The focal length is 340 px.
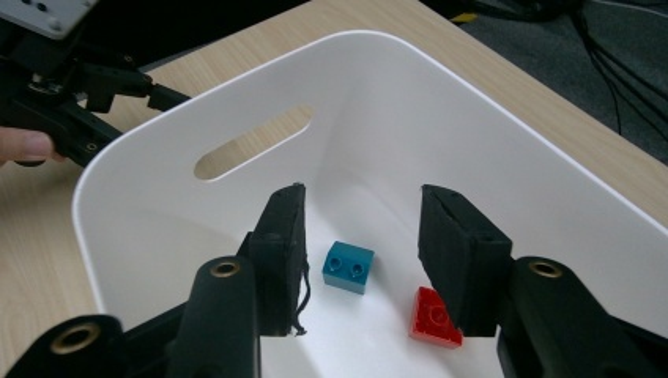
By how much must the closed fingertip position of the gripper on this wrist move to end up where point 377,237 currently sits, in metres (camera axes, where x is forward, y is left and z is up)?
(0.169, -0.027, -0.033)

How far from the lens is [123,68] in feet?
0.926

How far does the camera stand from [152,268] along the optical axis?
0.174m

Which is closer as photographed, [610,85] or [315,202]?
[315,202]

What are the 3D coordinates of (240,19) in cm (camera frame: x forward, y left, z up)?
(52.9, 14.5, 26.2)

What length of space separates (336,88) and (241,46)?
255 mm

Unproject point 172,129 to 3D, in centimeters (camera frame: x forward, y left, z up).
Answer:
(17.0, 8.0, 2.9)

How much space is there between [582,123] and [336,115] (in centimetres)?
27.3

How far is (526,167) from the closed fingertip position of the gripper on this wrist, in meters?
0.100

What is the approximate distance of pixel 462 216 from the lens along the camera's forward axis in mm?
80

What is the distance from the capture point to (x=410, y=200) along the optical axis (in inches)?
10.63

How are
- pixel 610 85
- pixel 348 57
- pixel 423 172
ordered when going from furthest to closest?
pixel 610 85 → pixel 423 172 → pixel 348 57

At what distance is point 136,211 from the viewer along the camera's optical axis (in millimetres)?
179

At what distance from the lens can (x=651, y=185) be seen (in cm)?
30.8

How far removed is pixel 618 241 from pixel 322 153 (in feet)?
0.603

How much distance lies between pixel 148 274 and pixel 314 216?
5.74 inches

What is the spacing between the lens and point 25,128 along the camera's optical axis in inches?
8.71

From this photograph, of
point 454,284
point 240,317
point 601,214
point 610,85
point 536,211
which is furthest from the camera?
point 610,85

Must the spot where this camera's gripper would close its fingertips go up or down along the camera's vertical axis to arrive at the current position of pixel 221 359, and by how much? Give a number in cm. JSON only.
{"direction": "down", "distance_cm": 1.7}

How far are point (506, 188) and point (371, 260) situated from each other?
105 mm

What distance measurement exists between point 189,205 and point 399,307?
0.538 feet

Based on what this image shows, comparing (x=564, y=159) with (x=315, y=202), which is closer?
(x=564, y=159)

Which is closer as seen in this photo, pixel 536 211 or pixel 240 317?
pixel 240 317

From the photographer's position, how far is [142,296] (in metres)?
0.148

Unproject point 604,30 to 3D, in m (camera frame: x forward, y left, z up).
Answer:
(1.379, -1.098, 0.641)

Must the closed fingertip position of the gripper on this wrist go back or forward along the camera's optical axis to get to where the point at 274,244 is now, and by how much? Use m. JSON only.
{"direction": "back", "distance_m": 0.042}

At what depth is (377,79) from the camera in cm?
21.1
